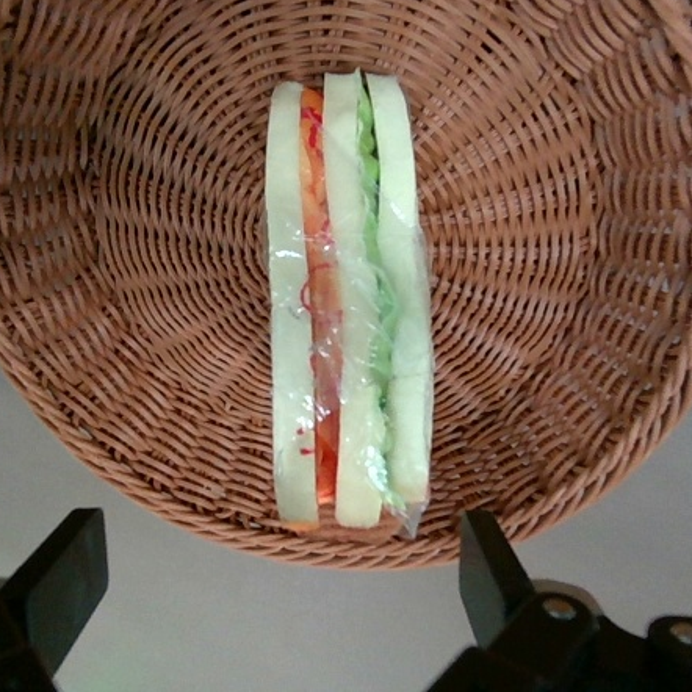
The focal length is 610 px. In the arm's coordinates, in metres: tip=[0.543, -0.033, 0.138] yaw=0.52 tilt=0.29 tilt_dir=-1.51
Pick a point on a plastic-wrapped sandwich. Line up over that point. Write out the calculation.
Plastic-wrapped sandwich: pixel (348, 254)
Going straight down, the gripper lands at: (295, 491)
Gap right in the picture ≈ 0.010 m
Gap up in the picture ≈ 0.056 m
Picture right, in the arm's axes = (cos(yaw), sin(yaw)) = (cos(0.52), sin(0.52)) = (0.868, 0.497)
Picture up, in the arm's axes = (-sin(yaw), cos(yaw)) = (-0.497, 0.868)
Move = gap right × picture right + gap up × picture up = 0.010 × (0.868, 0.497) + 0.056 × (-0.497, 0.868) = (-0.019, 0.054) m
New position = tip + move = (0.543, -0.033) + (-0.019, 0.054) = (0.524, 0.021) m
Distance to move = √((-0.019)² + 0.054²) = 0.057 m
Lined up before moving (within 0.02 m)? 0.057 ≥ 0.02, so no
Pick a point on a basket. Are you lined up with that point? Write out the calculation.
Basket: pixel (573, 74)
Going straight down, the gripper lands at: (295, 491)
Gap right in the picture ≈ 0.085 m
Gap up in the picture ≈ 0.106 m
Picture right, in the arm's axes = (cos(yaw), sin(yaw)) = (cos(0.52), sin(0.52)) = (0.868, 0.497)
Picture up, in the arm's axes = (-sin(yaw), cos(yaw)) = (-0.497, 0.868)
Move = gap right × picture right + gap up × picture up = 0.085 × (0.868, 0.497) + 0.106 × (-0.497, 0.868) = (0.021, 0.134) m
New position = tip + move = (0.543, -0.033) + (0.021, 0.134) = (0.564, 0.101) m
Distance to move = √(0.021² + 0.134²) = 0.136 m
Lined up (within 0.02 m)? 0.136 ≥ 0.02, so no
